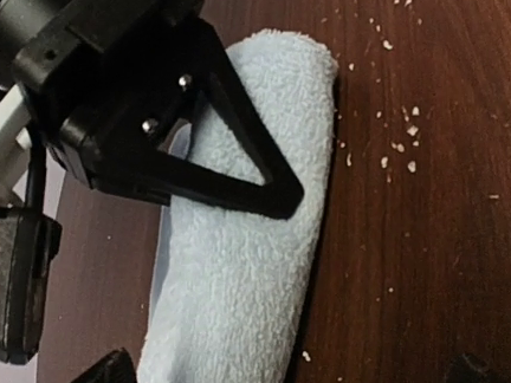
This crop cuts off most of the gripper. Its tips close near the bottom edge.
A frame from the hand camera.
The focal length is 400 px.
The towel at (232, 274) left of the gripper? (yes/no)

Yes.

After going 90 millimetres forward, am I still short of the towel at (232, 274)? (yes/no)

No.

